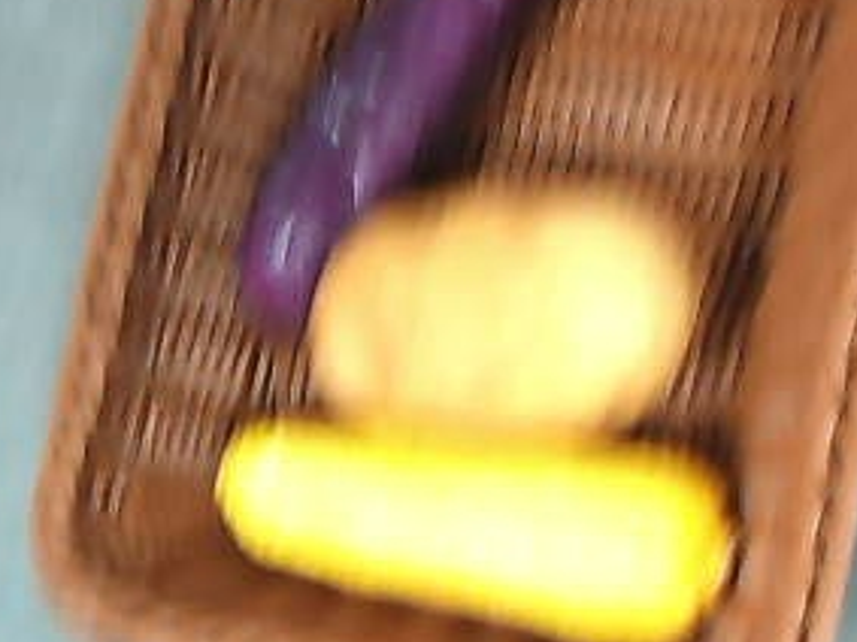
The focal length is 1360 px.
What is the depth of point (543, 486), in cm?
32.4
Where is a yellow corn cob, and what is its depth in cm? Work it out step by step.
Pixel: (582, 546)
Endpoints: (225, 519), (730, 556)
Size in the image = sqrt((730 - 225)**2 + (556 - 519)**2) = 506 px
Real size ~ 12.7 cm
Depth = focal length * real size / size in the image = 1360 * 12.7 / 506 = 34.1 cm
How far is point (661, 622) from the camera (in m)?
0.320
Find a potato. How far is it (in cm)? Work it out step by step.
Pixel: (483, 307)
Endpoints: (313, 310), (694, 310)
Size in the image = 694 - 313 = 381 px
Real size ~ 9.0 cm
Depth = focal length * real size / size in the image = 1360 * 9.0 / 381 = 32.1 cm
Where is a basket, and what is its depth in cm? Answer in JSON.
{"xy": [737, 62], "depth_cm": 37.1}
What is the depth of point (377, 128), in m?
0.336
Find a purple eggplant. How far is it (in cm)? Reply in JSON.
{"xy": [428, 46], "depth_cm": 33.9}
